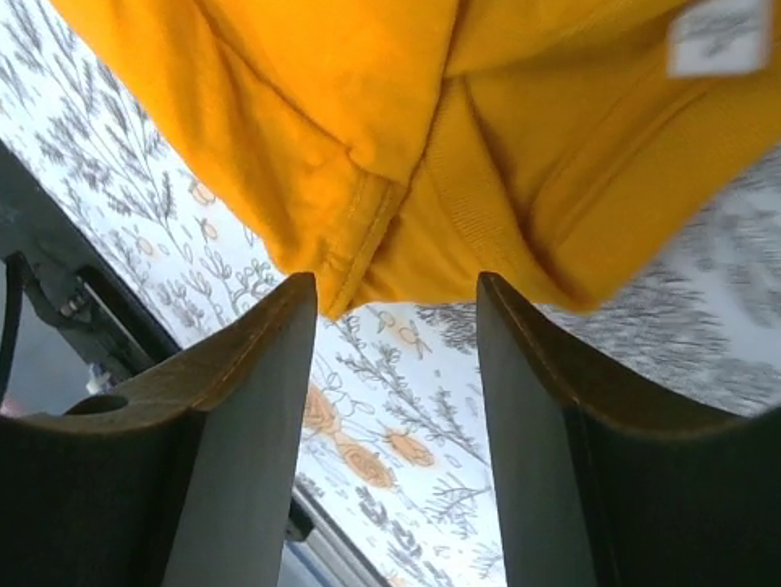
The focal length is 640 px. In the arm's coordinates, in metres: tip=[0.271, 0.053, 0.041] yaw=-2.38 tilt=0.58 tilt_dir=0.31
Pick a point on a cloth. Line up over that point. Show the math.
Cloth: at (388, 25)
Where the gripper would land: (440, 235)
Gap right in the picture: about -0.013 m
Gap up in the picture: about 0.054 m
Picture right, in the arm's axes = (cos(yaw), sin(yaw)) = (cos(-2.38), sin(-2.38)) = (-0.724, -0.690)
Picture up, in the arm's axes = (-sin(yaw), cos(yaw)) = (0.690, -0.724)
Move = gap right * picture right + gap up * picture up = -0.013 * (-0.724, -0.690) + 0.054 * (0.690, -0.724) = (0.047, -0.030) m
Goal = tip + move = (0.271, 0.053) + (0.047, -0.030) = (0.318, 0.023) m
Length of the move = sqrt(0.047^2 + (-0.030)^2) = 0.056 m
Lined up to begin with (within 0.02 m)? 0.056 >= 0.02, so no
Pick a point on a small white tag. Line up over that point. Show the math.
Small white tag: at (721, 33)
Where the gripper would land: (440, 235)
Gap right in the picture: about 0.051 m
Gap up in the picture: about 0.065 m
Picture right, in the arm's axes = (cos(yaw), sin(yaw)) = (cos(-2.38), sin(-2.38)) = (-0.724, -0.690)
Picture up, in the arm's axes = (-sin(yaw), cos(yaw)) = (0.690, -0.724)
Move = gap right * picture right + gap up * picture up = 0.051 * (-0.724, -0.690) + 0.065 * (0.690, -0.724) = (0.008, -0.082) m
Goal = tip + move = (0.271, 0.053) + (0.008, -0.082) = (0.279, -0.029) m
Length of the move = sqrt(0.008^2 + (-0.082)^2) = 0.082 m
Lined up to begin with (within 0.02 m)? 0.082 >= 0.02, so no
